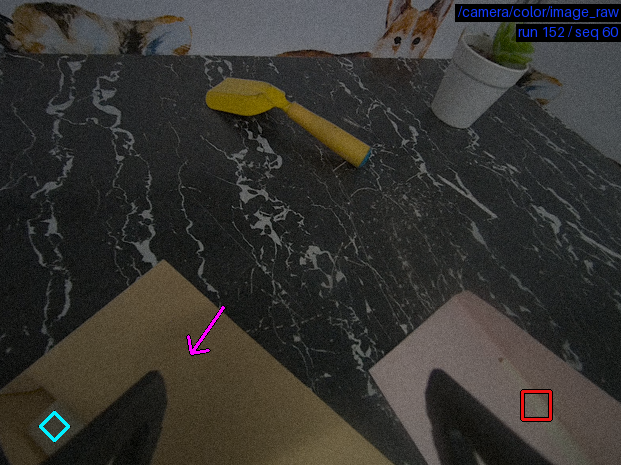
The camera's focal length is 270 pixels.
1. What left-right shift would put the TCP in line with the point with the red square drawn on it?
Right: 18.1 centimeters
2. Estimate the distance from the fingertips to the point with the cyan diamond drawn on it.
14.7 centimeters
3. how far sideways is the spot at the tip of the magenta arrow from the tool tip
Left: 6.9 centimeters
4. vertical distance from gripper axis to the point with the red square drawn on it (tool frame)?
Down: 11.2 centimeters
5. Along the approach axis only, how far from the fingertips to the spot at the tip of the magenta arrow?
6.2 centimeters
